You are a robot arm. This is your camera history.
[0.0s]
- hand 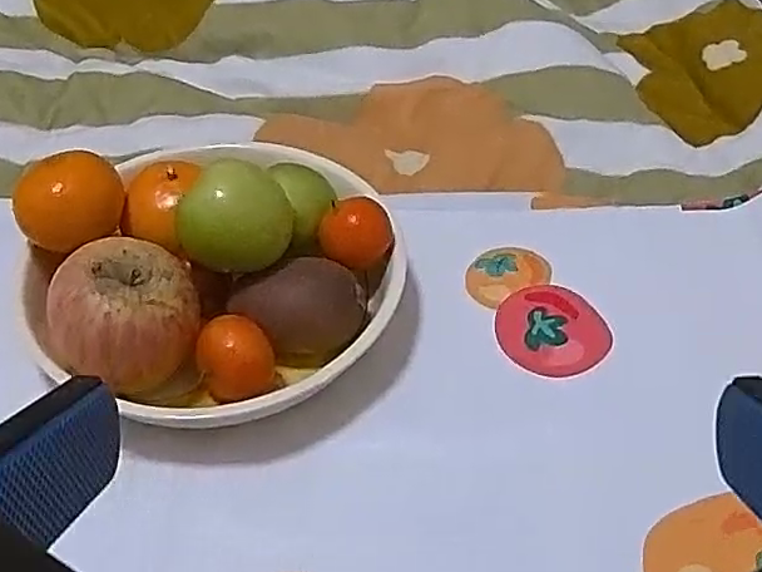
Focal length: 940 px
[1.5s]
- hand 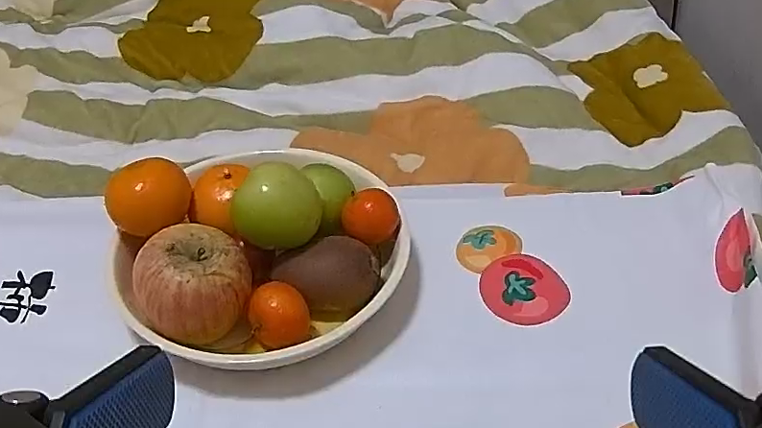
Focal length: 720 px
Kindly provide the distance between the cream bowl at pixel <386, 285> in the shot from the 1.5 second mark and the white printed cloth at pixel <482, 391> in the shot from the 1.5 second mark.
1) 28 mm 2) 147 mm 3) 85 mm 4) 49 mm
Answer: 3
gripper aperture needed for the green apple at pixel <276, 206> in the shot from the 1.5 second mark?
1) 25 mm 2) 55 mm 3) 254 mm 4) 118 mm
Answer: 2
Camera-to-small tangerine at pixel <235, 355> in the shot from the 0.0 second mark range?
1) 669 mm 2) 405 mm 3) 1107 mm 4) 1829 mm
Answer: 2
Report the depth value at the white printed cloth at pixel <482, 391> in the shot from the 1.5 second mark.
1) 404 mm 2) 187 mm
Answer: 1
